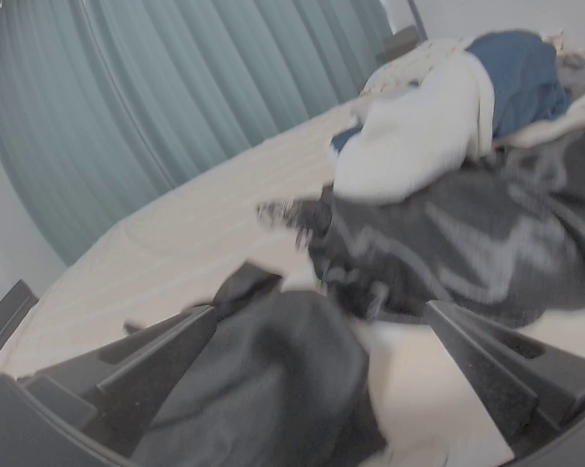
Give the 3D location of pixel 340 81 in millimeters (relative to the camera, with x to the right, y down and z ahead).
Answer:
(280, -912, 1170)

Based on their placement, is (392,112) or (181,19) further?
(181,19)

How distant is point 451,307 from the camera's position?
0.256 ft

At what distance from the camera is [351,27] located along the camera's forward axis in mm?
989

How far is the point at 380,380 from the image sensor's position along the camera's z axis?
101 millimetres

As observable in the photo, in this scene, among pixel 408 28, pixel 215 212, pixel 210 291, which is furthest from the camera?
pixel 408 28

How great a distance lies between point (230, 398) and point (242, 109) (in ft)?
4.549

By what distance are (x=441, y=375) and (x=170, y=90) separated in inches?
62.37

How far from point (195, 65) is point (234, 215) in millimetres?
1231

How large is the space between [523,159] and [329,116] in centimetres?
83.2

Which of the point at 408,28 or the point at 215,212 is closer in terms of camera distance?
the point at 215,212

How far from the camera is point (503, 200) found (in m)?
0.088

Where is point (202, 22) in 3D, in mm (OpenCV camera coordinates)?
(-551, -1154, 917)

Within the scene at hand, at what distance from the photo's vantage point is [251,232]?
0.975 feet

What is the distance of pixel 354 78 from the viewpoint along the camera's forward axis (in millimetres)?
1170

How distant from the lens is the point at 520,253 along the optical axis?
0.250ft

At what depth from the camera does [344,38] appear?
3.374ft

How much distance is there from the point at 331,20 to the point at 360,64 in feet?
1.065

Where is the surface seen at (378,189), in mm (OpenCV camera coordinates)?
(59, -29, 147)

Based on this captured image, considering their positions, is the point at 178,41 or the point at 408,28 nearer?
the point at 408,28

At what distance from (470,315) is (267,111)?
1.391 m

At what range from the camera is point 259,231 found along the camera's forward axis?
28.9 cm

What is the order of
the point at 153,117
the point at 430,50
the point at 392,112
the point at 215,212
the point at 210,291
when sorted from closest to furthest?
1. the point at 392,112
2. the point at 210,291
3. the point at 215,212
4. the point at 430,50
5. the point at 153,117
